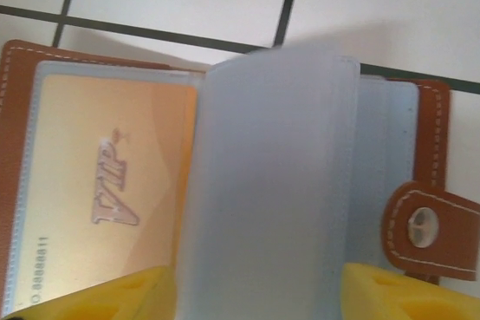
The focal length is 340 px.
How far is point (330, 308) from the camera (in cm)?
10.4
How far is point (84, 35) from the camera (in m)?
0.152
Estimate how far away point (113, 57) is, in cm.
14.4
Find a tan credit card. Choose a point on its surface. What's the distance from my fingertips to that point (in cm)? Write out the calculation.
Where the fingertips would meet: pixel (257, 282), depth ≈ 9.3 cm
Tan credit card: pixel (108, 144), depth ≈ 12.0 cm
Ahead = object depth - fingertip depth = 12.0 - 9.3 = 2.7 cm
Right of the fingertips ≈ -5.2 cm
Down from the fingertips ≈ -3.9 cm
Distance = √(ahead² + right² + down²) = √(2.7² + (-5.2)² + (-3.9)²) = 7.0 cm
